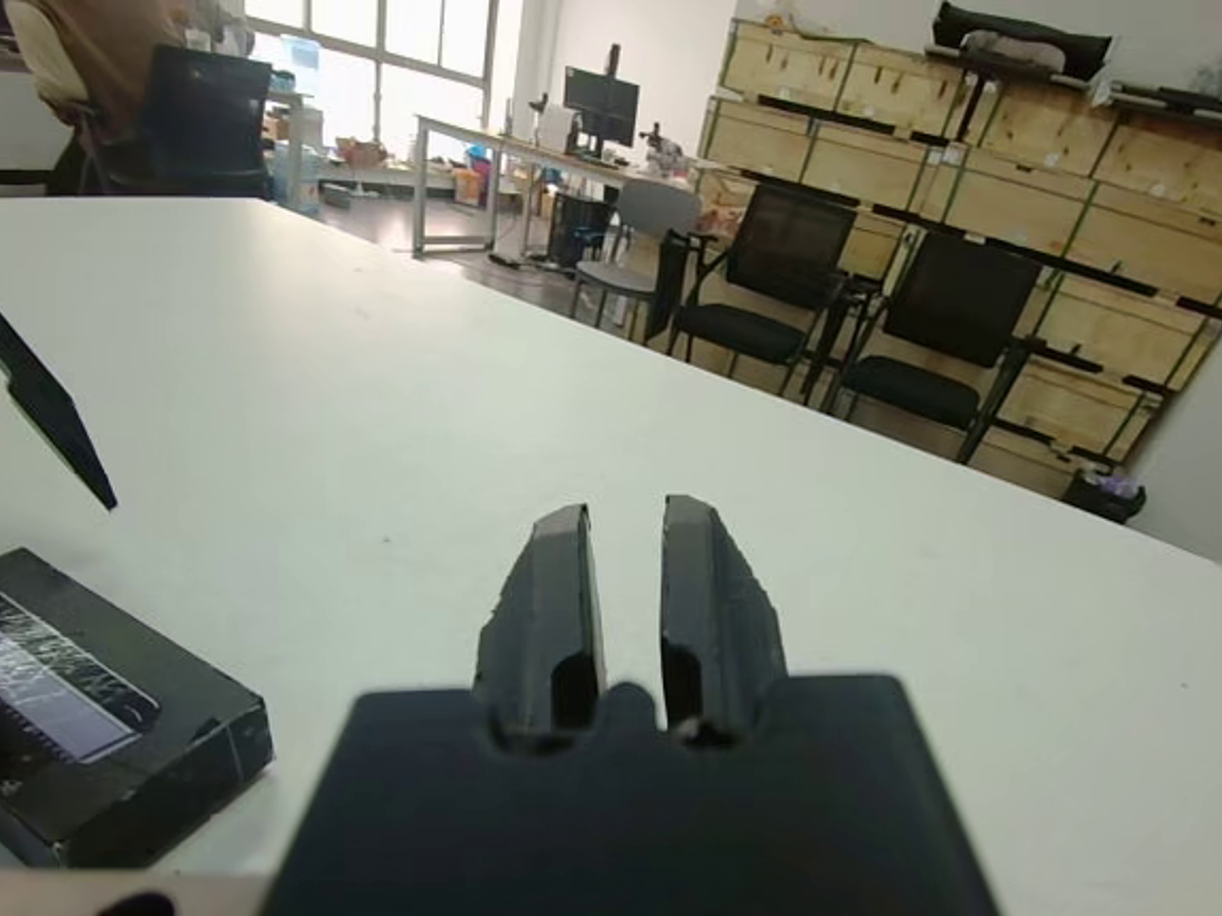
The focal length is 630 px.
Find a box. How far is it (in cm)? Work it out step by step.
Pixel: (92, 740)
Edge pixels: (0, 838), (137, 620)
Size in pixels = √((137 − 0)² + (838 − 620)²) = 257 px
True size ≈ 6.4 cm
Depth = focal length × true size ÷ size in pixels = 630 × 6.4 ÷ 257 = 15.7 cm
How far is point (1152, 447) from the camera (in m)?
2.397
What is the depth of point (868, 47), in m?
2.714
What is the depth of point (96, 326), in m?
0.420
